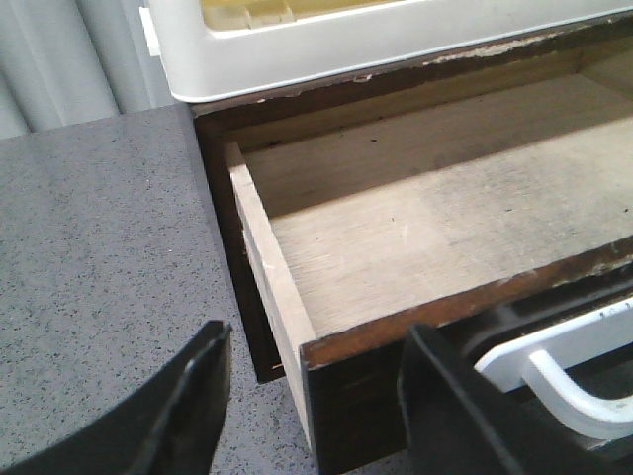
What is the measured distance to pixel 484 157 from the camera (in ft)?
1.09

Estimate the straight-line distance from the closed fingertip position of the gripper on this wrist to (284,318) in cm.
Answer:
5.6

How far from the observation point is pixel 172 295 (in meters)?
0.42

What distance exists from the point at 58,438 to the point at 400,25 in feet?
1.09

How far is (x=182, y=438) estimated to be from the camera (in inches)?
3.07

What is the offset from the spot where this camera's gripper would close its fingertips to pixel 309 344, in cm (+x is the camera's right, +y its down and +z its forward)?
(-0.2, 0.4, 2.5)

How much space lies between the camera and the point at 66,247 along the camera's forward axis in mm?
480

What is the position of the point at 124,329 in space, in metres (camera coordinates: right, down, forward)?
(-0.155, 0.089, 0.395)

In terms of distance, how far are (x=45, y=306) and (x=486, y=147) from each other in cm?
37.9

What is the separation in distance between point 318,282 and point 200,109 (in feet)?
0.35

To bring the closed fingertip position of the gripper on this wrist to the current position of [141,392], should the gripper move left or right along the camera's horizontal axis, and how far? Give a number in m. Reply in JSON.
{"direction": "left", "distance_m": 0.028}

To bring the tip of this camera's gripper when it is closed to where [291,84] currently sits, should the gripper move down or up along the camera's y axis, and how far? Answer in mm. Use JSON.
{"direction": "up", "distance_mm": 97}

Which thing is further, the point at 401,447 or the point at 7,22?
the point at 7,22

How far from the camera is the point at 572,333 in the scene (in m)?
0.17

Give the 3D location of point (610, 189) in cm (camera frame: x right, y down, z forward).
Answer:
(17.9, -1.7, 30.0)

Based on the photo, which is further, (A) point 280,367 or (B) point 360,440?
(A) point 280,367

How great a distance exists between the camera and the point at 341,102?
241mm

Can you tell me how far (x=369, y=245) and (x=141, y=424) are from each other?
0.21m

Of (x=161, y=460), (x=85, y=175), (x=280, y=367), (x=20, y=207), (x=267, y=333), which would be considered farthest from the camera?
(x=85, y=175)

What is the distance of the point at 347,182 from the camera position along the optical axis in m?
0.32

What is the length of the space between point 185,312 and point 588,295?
0.32 m

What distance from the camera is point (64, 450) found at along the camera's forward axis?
0.06 meters

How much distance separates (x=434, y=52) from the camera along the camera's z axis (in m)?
0.25

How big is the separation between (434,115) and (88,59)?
1.627ft

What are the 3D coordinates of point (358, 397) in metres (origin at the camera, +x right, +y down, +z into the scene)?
(0.013, 0.057, 0.154)

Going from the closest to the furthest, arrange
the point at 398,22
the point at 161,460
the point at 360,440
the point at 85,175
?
the point at 161,460, the point at 360,440, the point at 398,22, the point at 85,175

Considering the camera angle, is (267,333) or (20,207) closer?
(267,333)
